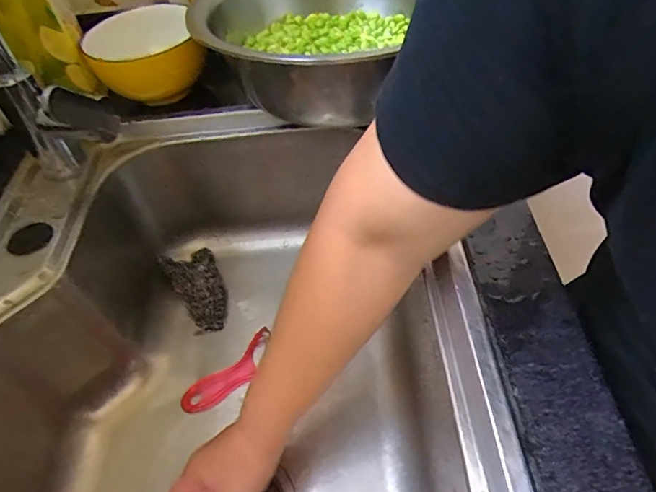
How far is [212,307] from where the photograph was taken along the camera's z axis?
22.81 inches

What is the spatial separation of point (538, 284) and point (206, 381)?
0.36 m

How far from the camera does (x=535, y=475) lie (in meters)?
0.28

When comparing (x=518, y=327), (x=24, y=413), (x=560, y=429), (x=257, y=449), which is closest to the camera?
(x=560, y=429)

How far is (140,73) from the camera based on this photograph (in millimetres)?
503

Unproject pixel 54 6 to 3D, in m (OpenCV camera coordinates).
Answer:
(-0.283, -0.248, 0.493)

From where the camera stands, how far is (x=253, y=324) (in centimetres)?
57.6

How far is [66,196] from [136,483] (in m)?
0.29

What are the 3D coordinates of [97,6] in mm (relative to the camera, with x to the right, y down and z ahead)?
(-331, -345, 684)

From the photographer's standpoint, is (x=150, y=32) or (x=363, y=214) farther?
(x=150, y=32)

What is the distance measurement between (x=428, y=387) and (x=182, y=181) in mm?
376

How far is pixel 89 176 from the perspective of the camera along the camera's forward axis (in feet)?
1.65

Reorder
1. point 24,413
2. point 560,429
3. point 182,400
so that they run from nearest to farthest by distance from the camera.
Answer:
point 560,429, point 24,413, point 182,400

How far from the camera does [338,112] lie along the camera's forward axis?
0.45 metres

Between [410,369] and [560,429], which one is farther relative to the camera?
[410,369]

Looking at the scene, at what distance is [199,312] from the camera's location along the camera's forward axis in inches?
22.75

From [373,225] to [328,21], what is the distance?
386 mm

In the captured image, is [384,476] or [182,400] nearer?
[384,476]

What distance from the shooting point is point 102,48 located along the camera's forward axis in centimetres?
58.0

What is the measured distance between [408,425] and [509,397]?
7.65 inches

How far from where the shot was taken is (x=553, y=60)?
24.1 cm

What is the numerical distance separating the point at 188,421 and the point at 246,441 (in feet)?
0.48

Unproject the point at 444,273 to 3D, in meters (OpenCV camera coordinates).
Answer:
(0.091, 0.021, 0.374)
